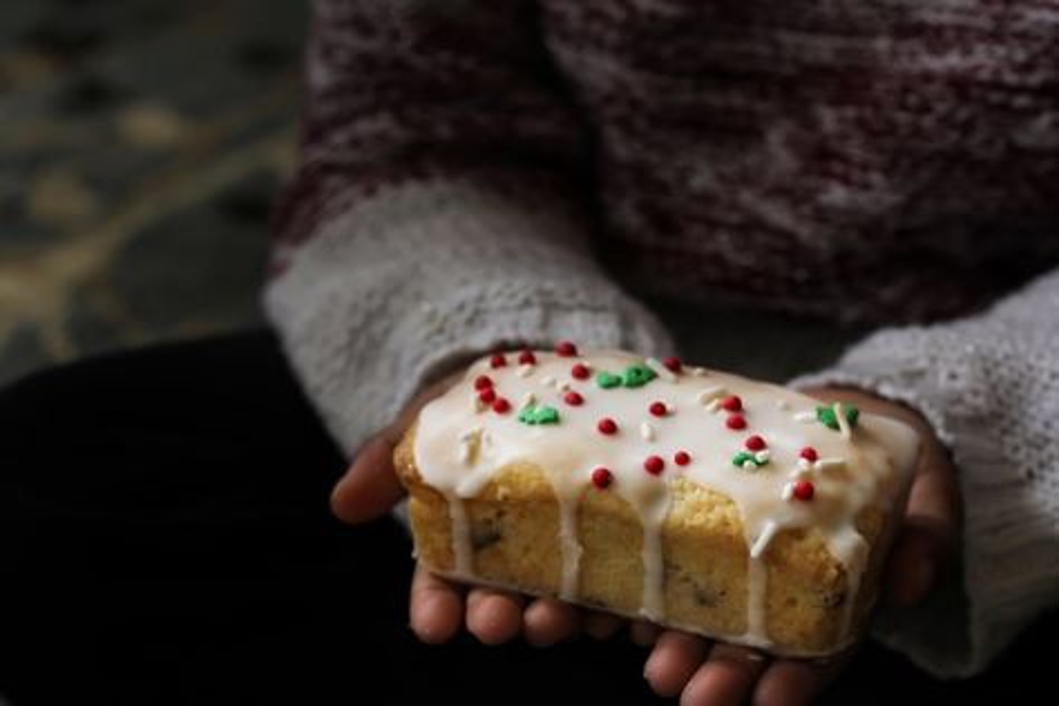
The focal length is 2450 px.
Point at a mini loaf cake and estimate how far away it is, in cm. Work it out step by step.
Position in the image: (660, 494)
Edge pixels: (396, 454), (892, 530)
Span in pixels = √((892 - 396)² + (530 - 454)²) = 502 px
Real span ≈ 13.5 cm
Distance from the camera = focal length · real span / span in pixels = 2450 · 13.5 / 502 = 65.9 cm
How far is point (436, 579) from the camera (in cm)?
68.8
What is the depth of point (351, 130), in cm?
87.1
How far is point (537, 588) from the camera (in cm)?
67.8
